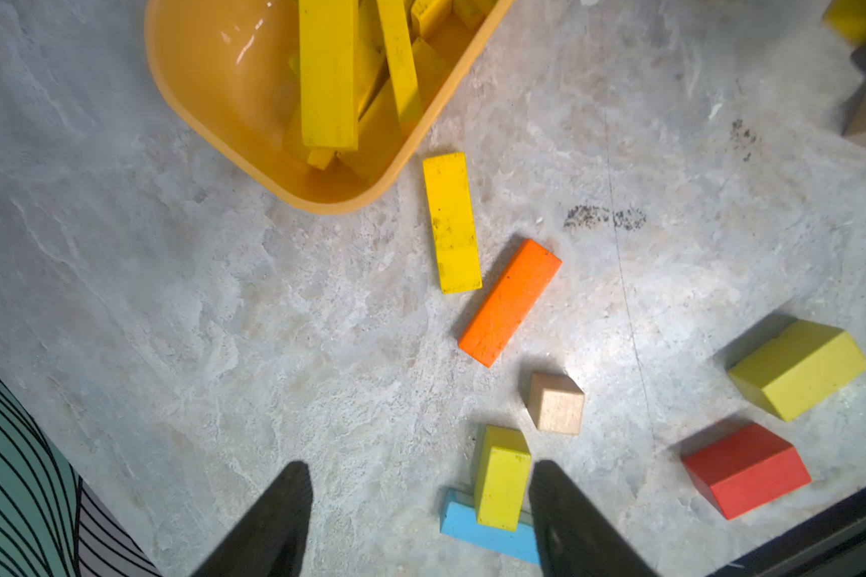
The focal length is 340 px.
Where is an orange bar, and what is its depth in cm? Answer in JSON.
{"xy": [534, 265], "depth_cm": 23.6}
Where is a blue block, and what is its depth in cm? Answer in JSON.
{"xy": [514, 544], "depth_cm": 26.0}
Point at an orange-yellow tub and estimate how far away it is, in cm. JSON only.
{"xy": [222, 20], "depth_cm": 21.9}
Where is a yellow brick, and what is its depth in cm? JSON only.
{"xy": [504, 460], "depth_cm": 23.8}
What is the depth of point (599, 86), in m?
0.232
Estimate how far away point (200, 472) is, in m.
0.290
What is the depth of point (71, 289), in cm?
27.9
